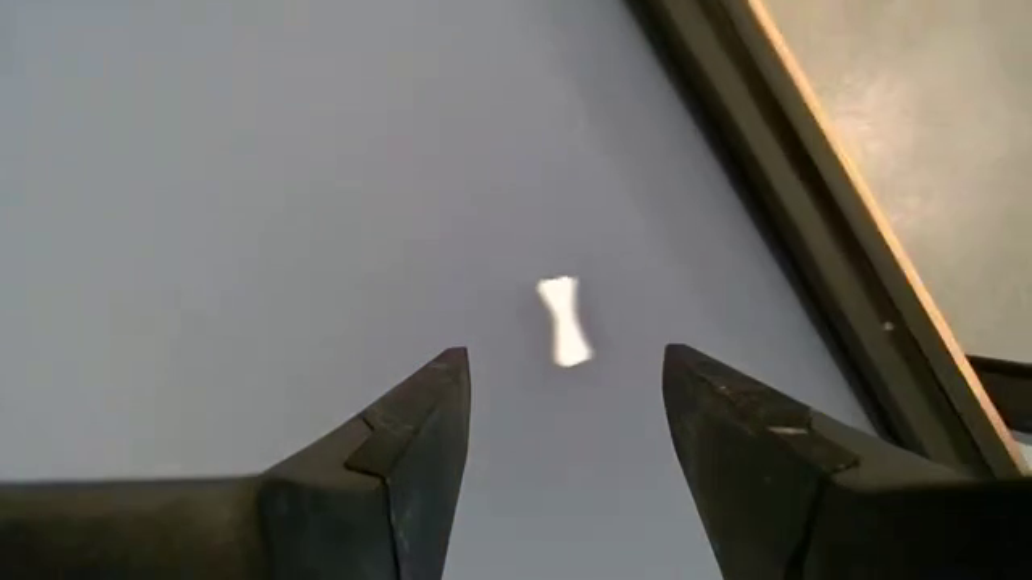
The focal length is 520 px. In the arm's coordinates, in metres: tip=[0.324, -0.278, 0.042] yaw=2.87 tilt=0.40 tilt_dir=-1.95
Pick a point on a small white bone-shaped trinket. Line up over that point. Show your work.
Small white bone-shaped trinket: pixel (561, 323)
Where the gripper would land: (542, 359)
Offset right in the picture: about 0.006 m
Offset up in the picture: about 0.010 m
Picture right, in the arm's axes = (cos(yaw), sin(yaw)) = (cos(2.87), sin(2.87)) = (-0.963, 0.268)
Picture up, in the arm's axes = (-sin(yaw), cos(yaw)) = (-0.268, -0.963)
Move = offset right * picture right + offset up * picture up = 0.006 * (-0.963, 0.268) + 0.010 * (-0.268, -0.963) = (-0.008, -0.008) m
New position = tip + move = (0.324, -0.278) + (-0.008, -0.008) = (0.316, -0.286) m
Length of the move = sqrt((-0.008)^2 + (-0.008)^2) = 0.011 m
Lined up before the move (within 0.02 m)? 0.011 < 0.02, so yes
